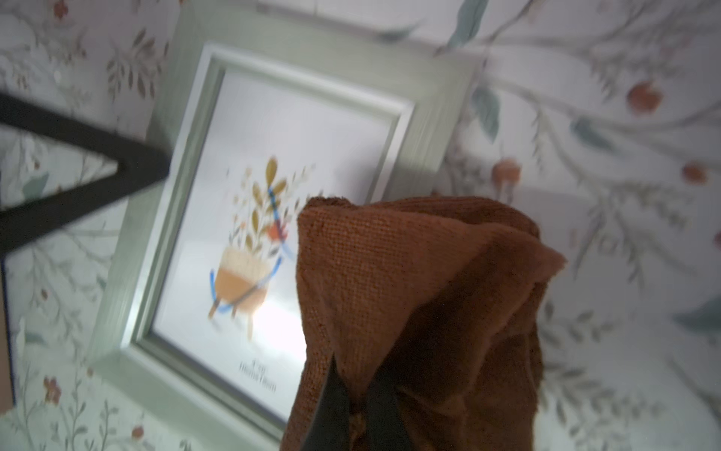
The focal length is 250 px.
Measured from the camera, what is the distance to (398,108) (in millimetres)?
120

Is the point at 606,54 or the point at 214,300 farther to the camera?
the point at 214,300

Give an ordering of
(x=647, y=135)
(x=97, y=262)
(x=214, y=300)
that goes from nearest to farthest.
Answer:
(x=647, y=135)
(x=214, y=300)
(x=97, y=262)

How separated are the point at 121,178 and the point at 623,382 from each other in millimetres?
221

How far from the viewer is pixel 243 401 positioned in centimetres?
14.2

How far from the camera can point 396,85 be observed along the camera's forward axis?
0.12 meters

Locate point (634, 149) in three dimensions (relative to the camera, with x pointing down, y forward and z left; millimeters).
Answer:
(-26, 97, -108)

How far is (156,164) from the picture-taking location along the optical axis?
4.79 inches

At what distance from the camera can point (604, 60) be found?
0.326ft

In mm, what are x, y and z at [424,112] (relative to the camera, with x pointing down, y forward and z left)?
(-47, 117, -31)

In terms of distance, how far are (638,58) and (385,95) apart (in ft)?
0.32

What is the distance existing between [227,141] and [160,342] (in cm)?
12.4

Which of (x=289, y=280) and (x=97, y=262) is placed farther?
(x=97, y=262)

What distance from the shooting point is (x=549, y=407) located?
0.345 feet

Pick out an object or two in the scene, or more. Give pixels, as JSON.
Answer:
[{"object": "cloth", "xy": [421, 292]}]

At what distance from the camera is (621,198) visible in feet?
0.32

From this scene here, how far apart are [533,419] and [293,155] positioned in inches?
6.09

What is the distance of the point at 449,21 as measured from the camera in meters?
0.11
